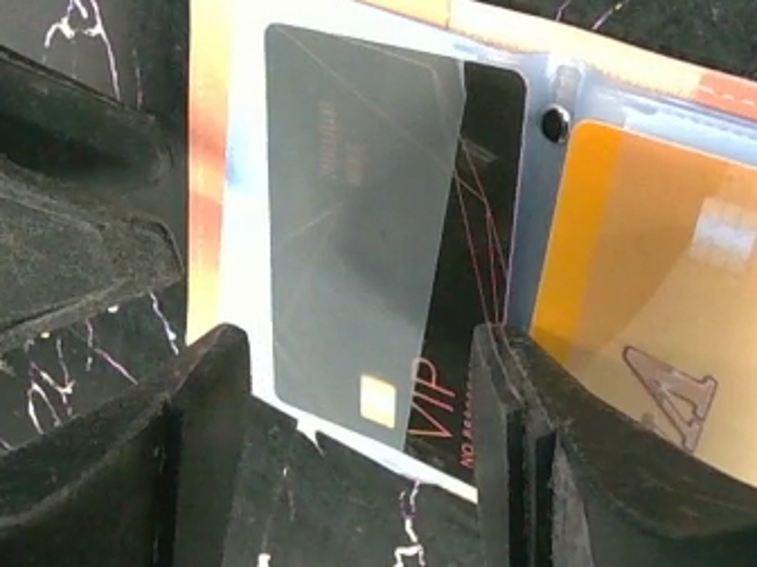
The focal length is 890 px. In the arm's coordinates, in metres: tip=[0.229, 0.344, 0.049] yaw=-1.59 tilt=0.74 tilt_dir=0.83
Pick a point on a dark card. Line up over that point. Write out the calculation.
Dark card: at (393, 140)
Where the gripper would land: (454, 272)
Gap right in the image ≈ -0.014 m
Gap up in the image ≈ 0.025 m
Image right, in the arm's axes = (cos(yaw), sin(yaw)) = (cos(-1.59), sin(-1.59)) = (-0.019, -1.000)
Image up, in the arm's axes = (-sin(yaw), cos(yaw)) = (1.000, -0.019)
Move = gap right * image right + gap up * image up = -0.014 * (-0.019, -1.000) + 0.025 * (1.000, -0.019) = (0.025, 0.014) m
New position = tip + move = (0.229, 0.344) + (0.025, 0.014) = (0.254, 0.358) m
Distance to move = sqrt(0.025^2 + 0.014^2) = 0.029 m
Lined up before moving (within 0.02 m)? 0.029 >= 0.02, so no
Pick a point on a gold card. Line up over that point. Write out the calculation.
Gold card: at (733, 300)
Where the gripper would land: (454, 272)
Gap right in the image ≈ 0.052 m
Gap up in the image ≈ 0.009 m (as if seen from straight overhead; perspective puts the point's pixel below the landing spot)
Image right, in the arm's axes = (cos(yaw), sin(yaw)) = (cos(-1.59), sin(-1.59)) = (-0.019, -1.000)
Image up, in the arm's axes = (-sin(yaw), cos(yaw)) = (1.000, -0.019)
Move = gap right * image right + gap up * image up = 0.052 * (-0.019, -1.000) + 0.009 * (1.000, -0.019) = (0.008, -0.052) m
New position = tip + move = (0.229, 0.344) + (0.008, -0.052) = (0.237, 0.292) m
Distance to move = sqrt(0.008^2 + (-0.052)^2) = 0.053 m
Lined up before moving (within 0.02 m)? 0.053 >= 0.02, so no
